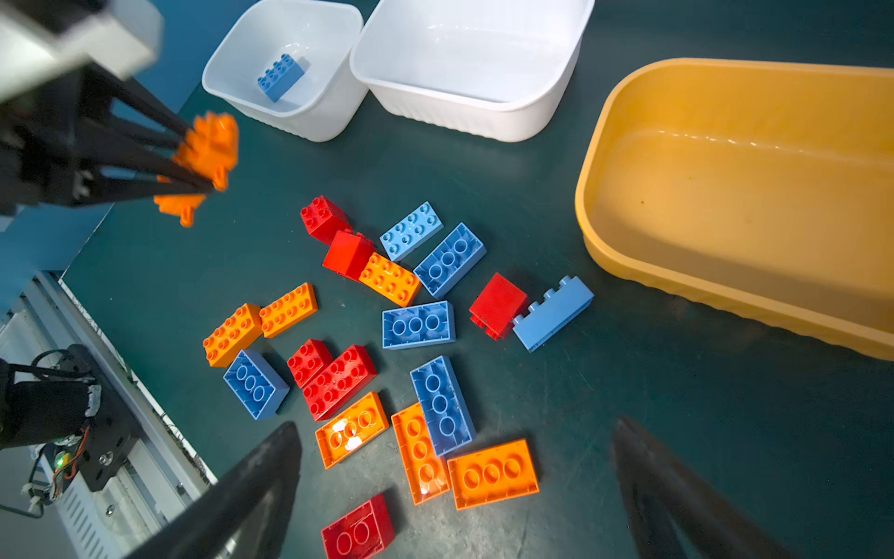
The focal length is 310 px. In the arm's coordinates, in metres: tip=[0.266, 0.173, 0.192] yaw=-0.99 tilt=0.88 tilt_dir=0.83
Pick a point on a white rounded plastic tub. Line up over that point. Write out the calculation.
White rounded plastic tub: pixel (299, 120)
Where the gripper would land: (508, 420)
Error right in the picture ≈ -0.223 m
Error up in the picture ≈ 0.304 m
Picture right, in the arm's axes = (cos(yaw), sin(yaw)) = (cos(-0.99), sin(-0.99)) = (0.549, -0.836)
Picture up, in the arm's axes = (-sin(yaw), cos(yaw)) = (0.836, 0.549)
Move = error right × picture right + error up × picture up = -0.223 × (0.549, -0.836) + 0.304 × (0.836, 0.549) = (0.132, 0.353) m
New position = tip + move = (0.266, 0.173) + (0.132, 0.353) = (0.398, 0.526) m
Length of the move = √(0.132² + 0.353²) = 0.377 m
Lined up already (within 0.02 m)? 0.377 ≥ 0.02, so no
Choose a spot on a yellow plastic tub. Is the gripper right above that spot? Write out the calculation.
Yellow plastic tub: pixel (725, 202)
Where the gripper would land: (508, 420)
Error right in the picture ≈ 0.191 m
Error up in the picture ≈ 0.157 m
Picture right, in the arm's axes = (cos(yaw), sin(yaw)) = (cos(-0.99), sin(-0.99)) = (0.549, -0.836)
Picture up, in the arm's axes = (-sin(yaw), cos(yaw)) = (0.836, 0.549)
Move = error right × picture right + error up × picture up = 0.191 × (0.549, -0.836) + 0.157 × (0.836, 0.549) = (0.236, -0.073) m
New position = tip + move = (0.266, 0.173) + (0.236, -0.073) = (0.502, 0.100) m
Length of the move = √(0.236² + (-0.073)²) = 0.247 m
Lined up (within 0.02 m)? 0.247 ≥ 0.02, so no
